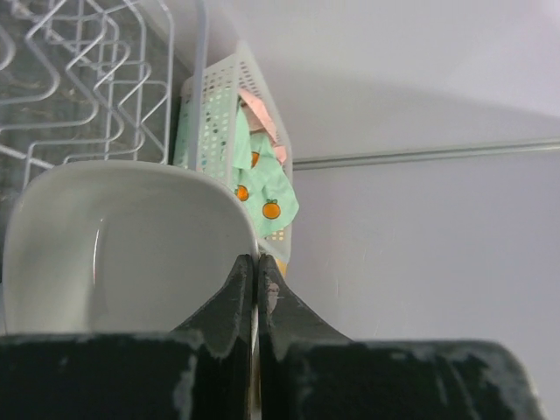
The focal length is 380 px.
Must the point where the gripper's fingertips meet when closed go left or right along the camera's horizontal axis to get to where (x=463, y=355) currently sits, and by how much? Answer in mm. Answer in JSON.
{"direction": "right", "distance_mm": 25}

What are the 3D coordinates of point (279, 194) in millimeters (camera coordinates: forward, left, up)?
(747, 3, 30)

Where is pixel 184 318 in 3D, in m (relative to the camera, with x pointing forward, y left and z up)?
(0.175, 0.045, -0.051)

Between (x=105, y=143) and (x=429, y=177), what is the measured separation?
0.898 m

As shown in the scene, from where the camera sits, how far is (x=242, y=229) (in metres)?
0.155

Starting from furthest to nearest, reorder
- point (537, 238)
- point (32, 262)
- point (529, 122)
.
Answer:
point (537, 238) > point (529, 122) > point (32, 262)

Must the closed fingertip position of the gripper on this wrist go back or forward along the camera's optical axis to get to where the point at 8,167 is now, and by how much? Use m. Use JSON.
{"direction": "forward", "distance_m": 0.127}

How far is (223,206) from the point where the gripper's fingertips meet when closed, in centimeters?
2.6

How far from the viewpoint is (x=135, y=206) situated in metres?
0.171

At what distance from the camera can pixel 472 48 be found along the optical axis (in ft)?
2.018

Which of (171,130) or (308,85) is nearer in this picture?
(171,130)

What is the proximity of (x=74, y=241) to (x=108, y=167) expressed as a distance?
4.2 cm

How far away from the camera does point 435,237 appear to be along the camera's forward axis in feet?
3.388

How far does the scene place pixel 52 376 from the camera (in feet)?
0.099

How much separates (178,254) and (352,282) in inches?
36.95

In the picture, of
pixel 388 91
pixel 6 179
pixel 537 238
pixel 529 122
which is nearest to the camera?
pixel 6 179

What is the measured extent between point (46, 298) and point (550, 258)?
1.117m

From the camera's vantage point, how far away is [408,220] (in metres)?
1.056

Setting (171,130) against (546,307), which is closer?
(171,130)

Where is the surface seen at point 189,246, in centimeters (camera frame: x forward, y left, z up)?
(17.3, 4.2, -1.7)

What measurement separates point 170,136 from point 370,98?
0.433 m

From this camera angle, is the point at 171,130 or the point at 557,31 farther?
the point at 557,31

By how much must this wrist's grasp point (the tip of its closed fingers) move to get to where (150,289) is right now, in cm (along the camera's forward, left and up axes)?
(2.8, 5.2, -1.9)

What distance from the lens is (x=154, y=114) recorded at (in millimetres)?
482

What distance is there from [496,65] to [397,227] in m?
0.497

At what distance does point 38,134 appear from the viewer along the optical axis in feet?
0.995

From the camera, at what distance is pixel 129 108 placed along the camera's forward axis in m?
0.429
